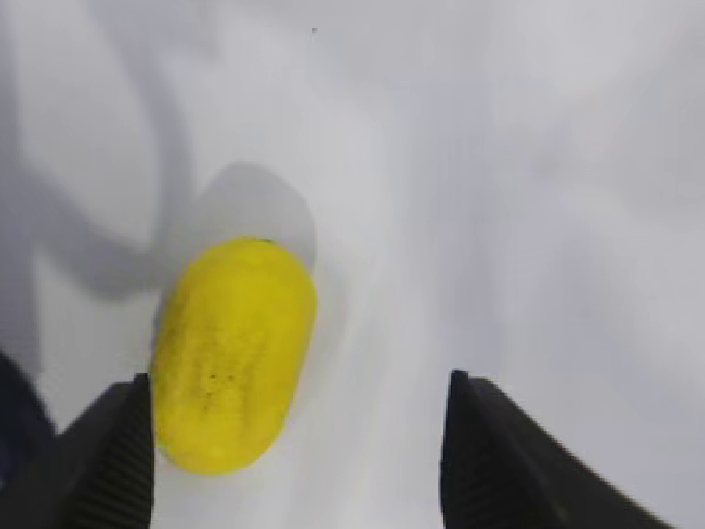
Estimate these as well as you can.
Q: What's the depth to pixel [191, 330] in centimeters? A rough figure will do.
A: About 23 centimetres
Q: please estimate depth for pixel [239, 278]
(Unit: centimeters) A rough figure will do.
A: About 23 centimetres
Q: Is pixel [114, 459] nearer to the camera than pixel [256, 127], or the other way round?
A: Pixel [114, 459]
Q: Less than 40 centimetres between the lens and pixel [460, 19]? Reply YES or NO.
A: YES
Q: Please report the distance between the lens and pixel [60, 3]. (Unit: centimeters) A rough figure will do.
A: About 26 centimetres
